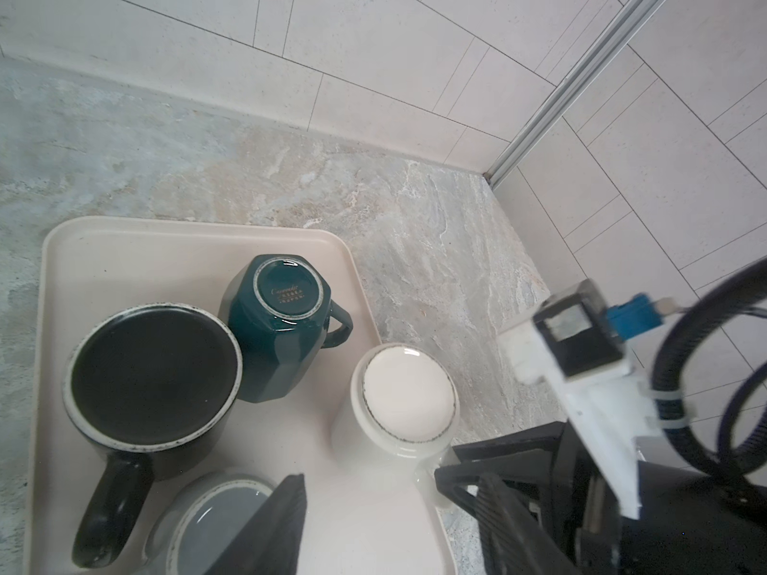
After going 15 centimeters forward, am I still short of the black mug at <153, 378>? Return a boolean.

False

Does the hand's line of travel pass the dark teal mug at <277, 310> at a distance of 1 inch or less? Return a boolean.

False

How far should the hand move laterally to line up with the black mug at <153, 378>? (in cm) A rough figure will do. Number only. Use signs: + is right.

-13

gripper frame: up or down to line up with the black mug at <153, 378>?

down

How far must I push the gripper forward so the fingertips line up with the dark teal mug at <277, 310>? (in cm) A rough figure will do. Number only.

12

